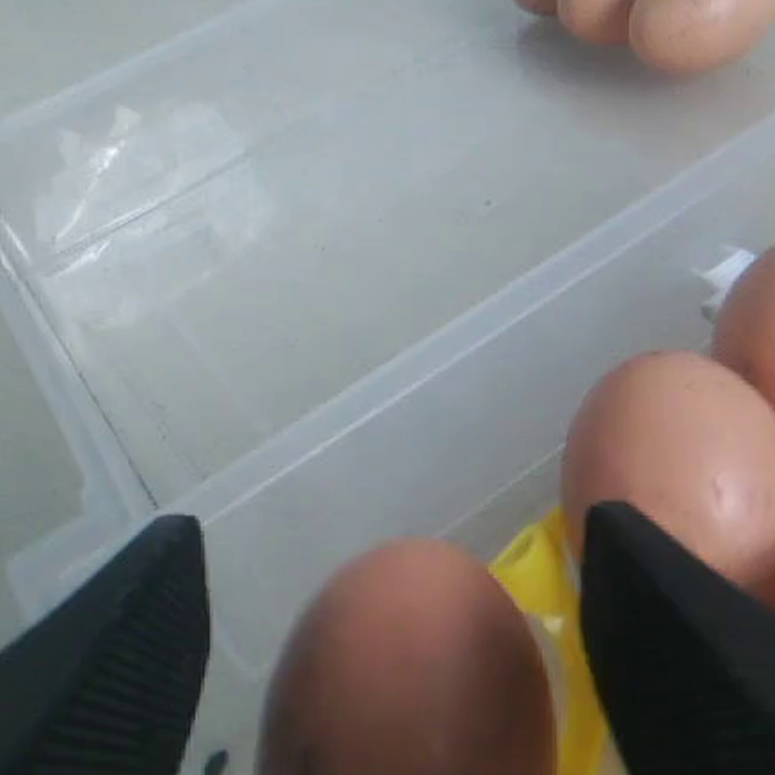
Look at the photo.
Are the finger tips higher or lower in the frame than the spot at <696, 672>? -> The finger tips are higher in the frame.
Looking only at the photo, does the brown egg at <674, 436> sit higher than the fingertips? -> Yes.
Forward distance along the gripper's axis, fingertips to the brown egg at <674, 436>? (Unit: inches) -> 1.2 inches more.
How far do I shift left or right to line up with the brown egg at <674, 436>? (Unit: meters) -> Probably 0.048 meters to the right.
